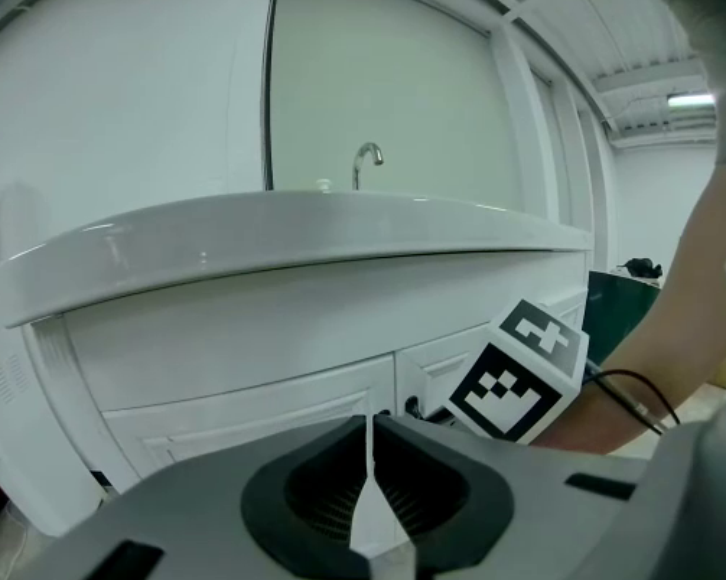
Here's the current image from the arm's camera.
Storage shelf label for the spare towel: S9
Query: Work out how far pixel (438, 302) is from the camera's viewpoint. In cm, please. Digits only.
Result: 22.2
Query: From this vantage point, how far off is pixel (309, 384), in cm? Digits only.
Result: 18.1
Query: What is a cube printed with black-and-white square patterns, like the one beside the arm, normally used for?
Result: Tracking position with a camera
Query: Report the depth value at pixel (267, 378). In cm, please. Digits only.
Result: 16.6
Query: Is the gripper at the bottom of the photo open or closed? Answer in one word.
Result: Closed
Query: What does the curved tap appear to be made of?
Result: It appears to be made of shiny, chrome-like metal.
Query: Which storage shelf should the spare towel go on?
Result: Shelf S9
Query: Pixel (364, 194) or the faucet at (370, 149): which one is nearer the camera?
Result: pixel (364, 194)
